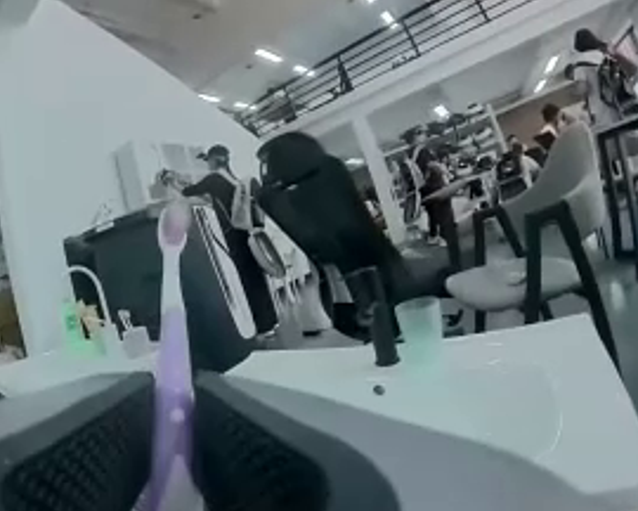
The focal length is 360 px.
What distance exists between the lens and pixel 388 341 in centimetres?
69.4

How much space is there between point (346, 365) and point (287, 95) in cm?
674.9

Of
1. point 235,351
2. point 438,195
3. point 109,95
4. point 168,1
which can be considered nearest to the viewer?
point 438,195

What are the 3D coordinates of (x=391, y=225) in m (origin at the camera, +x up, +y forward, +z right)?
(0.432, 5.702, 1.097)

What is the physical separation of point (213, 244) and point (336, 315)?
757 mm

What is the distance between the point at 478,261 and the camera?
1.378 meters

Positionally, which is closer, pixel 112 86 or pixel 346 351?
pixel 346 351

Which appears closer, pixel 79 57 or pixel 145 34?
pixel 79 57

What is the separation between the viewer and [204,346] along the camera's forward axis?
1566mm

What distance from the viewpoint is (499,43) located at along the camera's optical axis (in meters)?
4.876

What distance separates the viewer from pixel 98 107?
2.583 meters

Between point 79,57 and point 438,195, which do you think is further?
point 79,57

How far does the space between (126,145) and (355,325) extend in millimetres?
2448

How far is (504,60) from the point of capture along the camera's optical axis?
5.107 m

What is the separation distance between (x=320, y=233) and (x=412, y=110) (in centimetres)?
537.4

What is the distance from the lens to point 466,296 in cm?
108.7

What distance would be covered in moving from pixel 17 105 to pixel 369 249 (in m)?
1.853

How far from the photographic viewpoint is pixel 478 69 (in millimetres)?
5284

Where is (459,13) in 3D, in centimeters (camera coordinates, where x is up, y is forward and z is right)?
(347.6, 493.5, 237.9)

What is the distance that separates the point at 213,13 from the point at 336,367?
754.4 centimetres

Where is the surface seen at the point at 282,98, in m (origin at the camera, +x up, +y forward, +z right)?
(3.054, 6.680, -0.585)

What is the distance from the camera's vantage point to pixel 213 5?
5724mm

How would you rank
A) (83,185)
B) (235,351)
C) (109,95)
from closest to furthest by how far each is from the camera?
(235,351) < (83,185) < (109,95)
